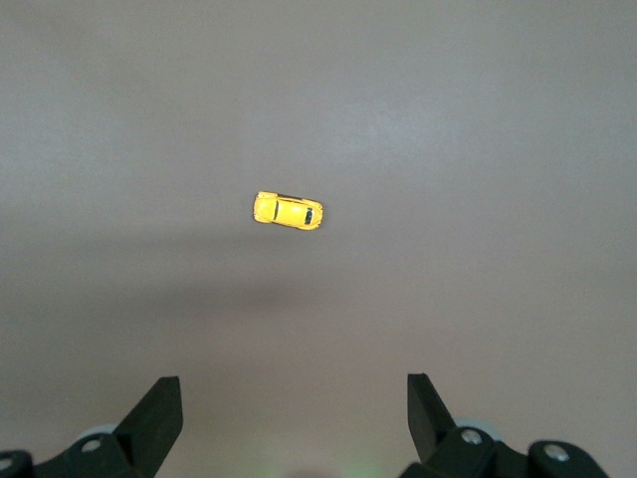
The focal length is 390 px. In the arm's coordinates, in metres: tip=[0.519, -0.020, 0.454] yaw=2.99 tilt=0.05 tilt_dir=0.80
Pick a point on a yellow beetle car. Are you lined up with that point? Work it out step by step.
Yellow beetle car: pixel (291, 211)
Spot straight below the gripper: (319, 233)
Error right in the image ≈ -0.040 m
Error up in the image ≈ 0.038 m
Image right, in the arm's axes = (cos(yaw), sin(yaw)) = (cos(2.99), sin(2.99)) = (-0.989, 0.151)
Image up, in the arm's axes = (-sin(yaw), cos(yaw)) = (-0.151, -0.989)
Move = error right × image right + error up × image up = -0.040 × (-0.989, 0.151) + 0.038 × (-0.151, -0.989) = (0.034, -0.044) m
New position = tip + move = (0.519, -0.020) + (0.034, -0.044) = (0.553, -0.064) m
Length of the move = √(0.034² + (-0.044)²) = 0.056 m
Lined up (within 0.02 m)? 0.056 ≥ 0.02, so no
